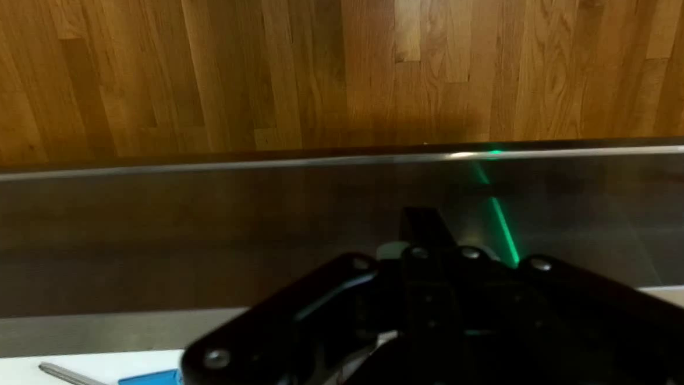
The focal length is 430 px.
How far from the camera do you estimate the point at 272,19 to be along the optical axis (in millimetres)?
924

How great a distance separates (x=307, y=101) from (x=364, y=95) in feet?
0.433

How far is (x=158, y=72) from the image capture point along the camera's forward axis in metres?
0.970

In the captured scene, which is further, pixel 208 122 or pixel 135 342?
pixel 208 122

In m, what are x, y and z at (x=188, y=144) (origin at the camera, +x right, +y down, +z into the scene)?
(-0.374, -0.118, 1.037)

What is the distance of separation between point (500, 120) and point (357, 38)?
0.389 meters

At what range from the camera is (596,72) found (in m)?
0.974

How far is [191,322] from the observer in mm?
162

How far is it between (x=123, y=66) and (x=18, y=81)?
9.90 inches

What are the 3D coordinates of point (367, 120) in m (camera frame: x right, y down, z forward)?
(0.059, -0.170, 1.011)

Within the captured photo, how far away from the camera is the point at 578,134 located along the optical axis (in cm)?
103.1

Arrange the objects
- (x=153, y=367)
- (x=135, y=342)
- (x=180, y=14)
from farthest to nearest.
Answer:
(x=180, y=14) > (x=153, y=367) > (x=135, y=342)

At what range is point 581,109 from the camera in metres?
1.007

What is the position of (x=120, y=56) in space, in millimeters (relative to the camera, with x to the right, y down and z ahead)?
(-498, -306, 958)

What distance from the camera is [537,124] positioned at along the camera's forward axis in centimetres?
101.9

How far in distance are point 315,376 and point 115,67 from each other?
1.054 meters

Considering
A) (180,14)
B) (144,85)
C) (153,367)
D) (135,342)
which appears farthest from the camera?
(144,85)

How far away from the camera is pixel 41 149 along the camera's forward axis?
1.048 m

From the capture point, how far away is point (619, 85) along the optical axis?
3.237ft

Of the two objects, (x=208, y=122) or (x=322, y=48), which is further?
(x=208, y=122)

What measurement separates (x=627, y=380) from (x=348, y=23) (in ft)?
3.095

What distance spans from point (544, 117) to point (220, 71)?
0.763 meters

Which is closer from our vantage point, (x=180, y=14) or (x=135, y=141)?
(x=180, y=14)
